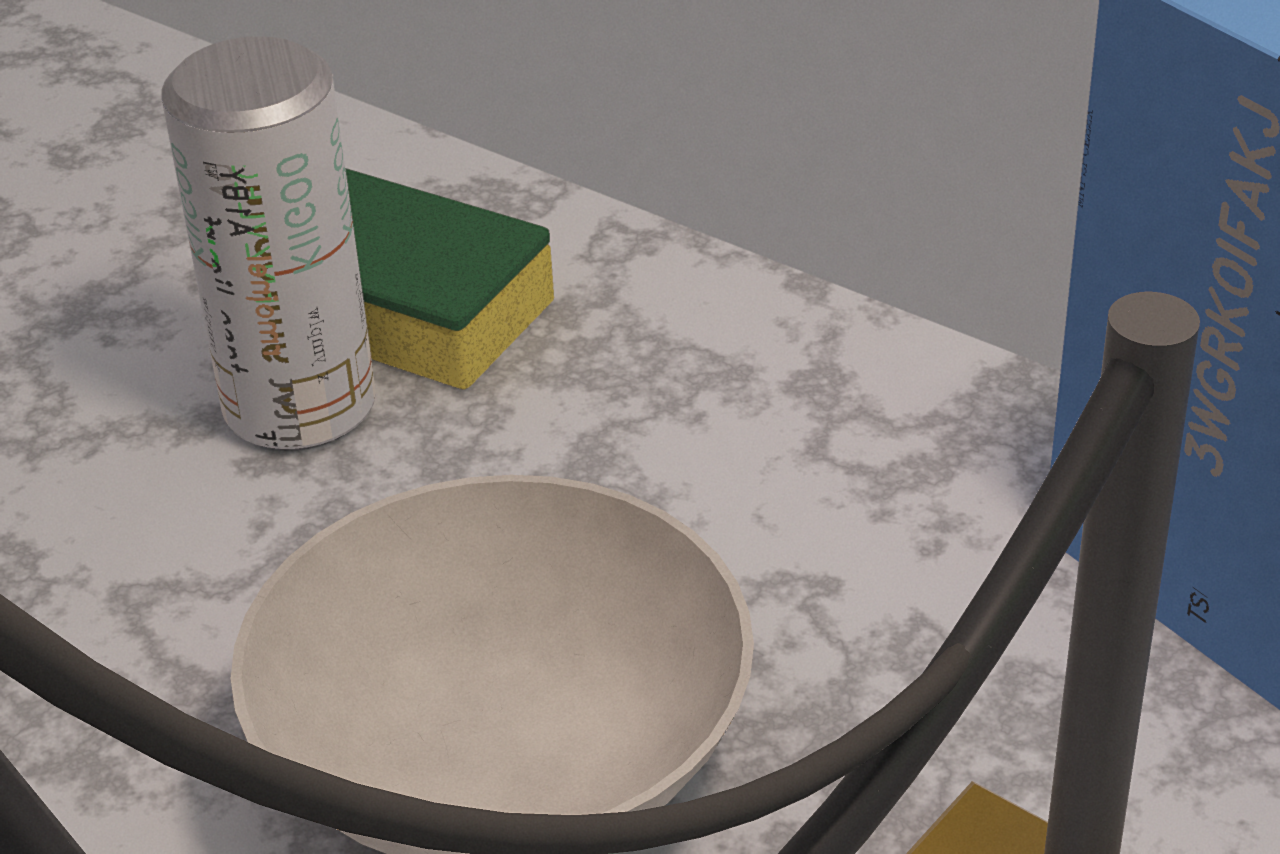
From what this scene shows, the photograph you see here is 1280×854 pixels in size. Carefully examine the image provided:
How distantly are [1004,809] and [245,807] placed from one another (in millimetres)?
215

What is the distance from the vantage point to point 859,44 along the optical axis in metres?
2.22

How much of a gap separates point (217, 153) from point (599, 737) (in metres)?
0.21

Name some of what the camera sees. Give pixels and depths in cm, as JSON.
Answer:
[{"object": "can", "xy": [271, 239], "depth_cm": 72.3}]

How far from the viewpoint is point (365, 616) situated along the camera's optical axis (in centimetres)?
68.8

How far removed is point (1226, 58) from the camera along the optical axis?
1.915 feet

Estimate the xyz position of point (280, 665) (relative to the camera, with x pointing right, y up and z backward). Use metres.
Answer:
(-0.103, -0.068, -0.660)

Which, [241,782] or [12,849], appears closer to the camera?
[12,849]

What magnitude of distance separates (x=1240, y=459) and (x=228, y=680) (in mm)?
305

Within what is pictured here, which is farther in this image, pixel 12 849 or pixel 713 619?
pixel 713 619

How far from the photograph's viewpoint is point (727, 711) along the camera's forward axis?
61.9cm

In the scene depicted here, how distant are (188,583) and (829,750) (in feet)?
1.19

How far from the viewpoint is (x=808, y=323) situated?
2.714 feet

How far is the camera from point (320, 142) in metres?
0.71

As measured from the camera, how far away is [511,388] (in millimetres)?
804

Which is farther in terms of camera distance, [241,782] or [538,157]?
[538,157]

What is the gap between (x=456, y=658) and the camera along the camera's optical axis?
0.70 meters

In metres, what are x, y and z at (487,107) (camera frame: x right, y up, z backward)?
(-0.143, 0.299, -2.154)
